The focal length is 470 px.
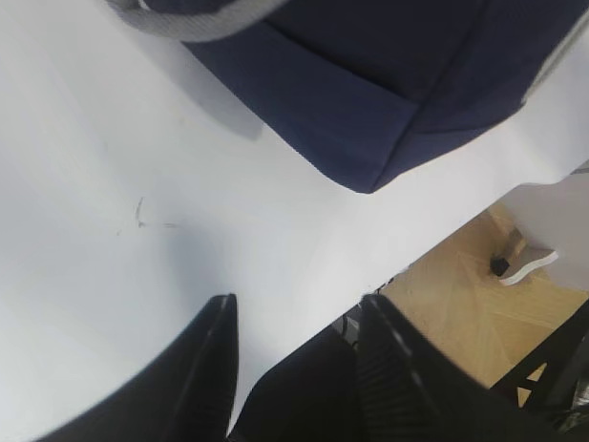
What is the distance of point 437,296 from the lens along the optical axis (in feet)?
4.020

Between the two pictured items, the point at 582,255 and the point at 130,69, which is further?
the point at 582,255

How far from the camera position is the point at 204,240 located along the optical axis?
1.158ft

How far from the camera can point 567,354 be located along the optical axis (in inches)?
20.94

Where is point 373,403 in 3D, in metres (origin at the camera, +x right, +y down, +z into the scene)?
(0.018, 0.041, 0.107)

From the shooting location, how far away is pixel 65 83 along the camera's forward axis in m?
0.316

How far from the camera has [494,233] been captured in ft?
4.275

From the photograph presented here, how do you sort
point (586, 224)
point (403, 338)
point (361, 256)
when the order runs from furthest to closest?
1. point (586, 224)
2. point (361, 256)
3. point (403, 338)

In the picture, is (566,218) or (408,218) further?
(566,218)

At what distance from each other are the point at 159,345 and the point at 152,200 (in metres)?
0.104

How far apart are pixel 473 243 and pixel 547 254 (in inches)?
7.32

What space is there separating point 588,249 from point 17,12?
1.234 meters

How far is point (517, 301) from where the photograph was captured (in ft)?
4.418

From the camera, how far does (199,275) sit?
35.2cm

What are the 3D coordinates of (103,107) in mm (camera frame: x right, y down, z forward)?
(-133, -79, 325)

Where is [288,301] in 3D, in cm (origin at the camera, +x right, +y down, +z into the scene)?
(-0.5, 6.4, 37.9)

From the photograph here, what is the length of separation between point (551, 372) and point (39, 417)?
0.513 m

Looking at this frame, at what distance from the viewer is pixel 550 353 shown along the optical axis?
1.795ft

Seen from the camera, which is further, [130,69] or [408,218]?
[408,218]

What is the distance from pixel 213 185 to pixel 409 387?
0.956 feet

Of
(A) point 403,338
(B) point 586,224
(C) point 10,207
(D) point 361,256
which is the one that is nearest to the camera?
(A) point 403,338

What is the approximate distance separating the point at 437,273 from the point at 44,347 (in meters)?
1.055

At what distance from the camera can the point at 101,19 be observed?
1.063 ft
